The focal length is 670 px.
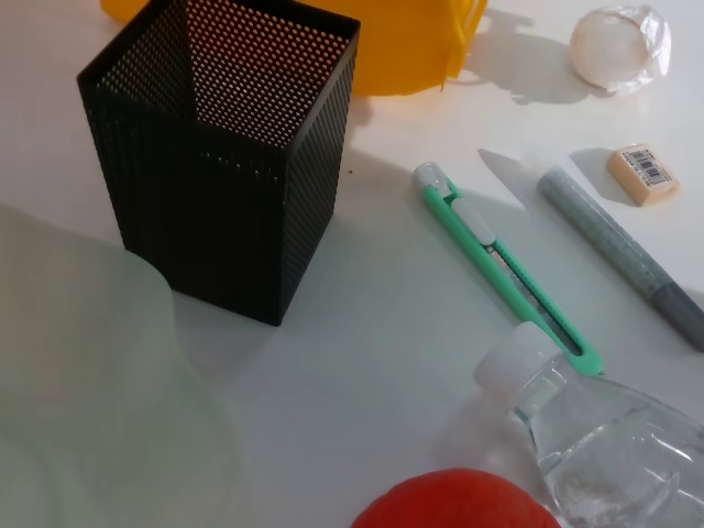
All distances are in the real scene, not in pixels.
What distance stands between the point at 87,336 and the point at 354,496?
0.116m

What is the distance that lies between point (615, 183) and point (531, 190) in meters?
0.047

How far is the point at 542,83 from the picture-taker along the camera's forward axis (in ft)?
1.320

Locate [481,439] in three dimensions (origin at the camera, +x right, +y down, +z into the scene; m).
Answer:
(0.055, 0.070, 0.272)

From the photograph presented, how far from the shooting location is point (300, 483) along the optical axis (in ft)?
0.839

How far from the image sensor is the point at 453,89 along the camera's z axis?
392 mm

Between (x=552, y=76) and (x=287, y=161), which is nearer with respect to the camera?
(x=287, y=161)

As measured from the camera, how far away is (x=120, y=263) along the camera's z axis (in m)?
0.244

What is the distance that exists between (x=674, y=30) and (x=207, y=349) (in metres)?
0.371

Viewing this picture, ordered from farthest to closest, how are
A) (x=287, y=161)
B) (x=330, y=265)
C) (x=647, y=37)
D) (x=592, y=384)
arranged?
(x=647, y=37) > (x=330, y=265) > (x=592, y=384) > (x=287, y=161)

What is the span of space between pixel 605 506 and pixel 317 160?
0.155 m

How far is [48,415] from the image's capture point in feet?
0.816

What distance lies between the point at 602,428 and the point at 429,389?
0.072m

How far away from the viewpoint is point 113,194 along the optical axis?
0.829ft

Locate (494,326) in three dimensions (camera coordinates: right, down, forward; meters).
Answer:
(0.068, 0.027, 0.303)

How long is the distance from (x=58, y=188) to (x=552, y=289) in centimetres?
24.0

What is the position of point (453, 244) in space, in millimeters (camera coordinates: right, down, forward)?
(53, -11, 327)

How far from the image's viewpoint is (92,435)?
24.5cm

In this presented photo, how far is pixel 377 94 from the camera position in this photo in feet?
1.205

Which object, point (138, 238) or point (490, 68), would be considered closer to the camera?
point (138, 238)

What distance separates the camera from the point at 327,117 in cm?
24.0

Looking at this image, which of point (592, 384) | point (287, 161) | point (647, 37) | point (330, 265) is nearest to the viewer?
point (287, 161)

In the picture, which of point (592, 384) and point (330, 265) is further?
point (330, 265)
